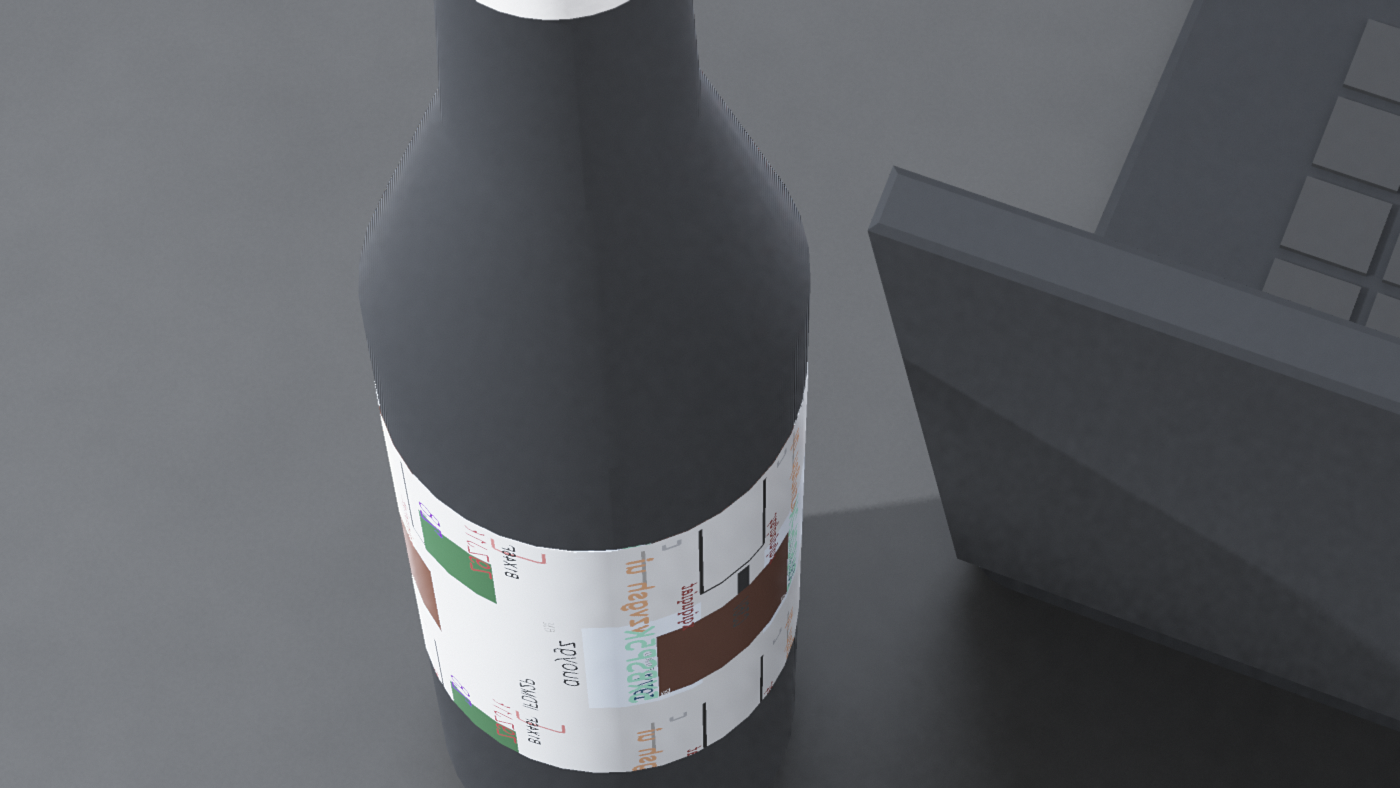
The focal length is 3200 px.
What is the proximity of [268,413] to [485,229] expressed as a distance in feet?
0.633

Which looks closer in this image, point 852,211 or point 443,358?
point 443,358

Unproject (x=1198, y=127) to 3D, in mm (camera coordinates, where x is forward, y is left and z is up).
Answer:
(587, -91, 49)

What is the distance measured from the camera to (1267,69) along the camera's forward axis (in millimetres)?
593

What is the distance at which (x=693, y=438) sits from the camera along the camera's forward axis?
1.346 ft

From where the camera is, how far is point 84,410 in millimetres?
573

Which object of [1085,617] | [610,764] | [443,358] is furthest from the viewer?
[1085,617]

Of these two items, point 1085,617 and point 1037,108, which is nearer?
point 1085,617

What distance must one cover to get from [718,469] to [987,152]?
0.193 meters

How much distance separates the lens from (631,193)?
38.2 centimetres

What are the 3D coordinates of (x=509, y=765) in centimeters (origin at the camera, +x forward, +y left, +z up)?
(50.3, 3.0, -5.8)

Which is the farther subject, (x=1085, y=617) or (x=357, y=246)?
(x=357, y=246)

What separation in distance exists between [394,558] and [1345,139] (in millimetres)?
189

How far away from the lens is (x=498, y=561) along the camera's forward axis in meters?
0.438

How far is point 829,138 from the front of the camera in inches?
23.65

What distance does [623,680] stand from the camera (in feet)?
1.526

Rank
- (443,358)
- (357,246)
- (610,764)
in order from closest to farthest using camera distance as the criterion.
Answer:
(443,358), (610,764), (357,246)

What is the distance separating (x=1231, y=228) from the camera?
57.6 centimetres

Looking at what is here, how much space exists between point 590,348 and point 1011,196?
0.213 meters

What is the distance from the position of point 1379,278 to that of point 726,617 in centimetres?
16.8

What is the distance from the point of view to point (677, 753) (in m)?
0.493

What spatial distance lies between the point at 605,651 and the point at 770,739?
70mm

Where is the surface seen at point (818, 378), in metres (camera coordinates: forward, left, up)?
(0.575, -0.021, 0.003)
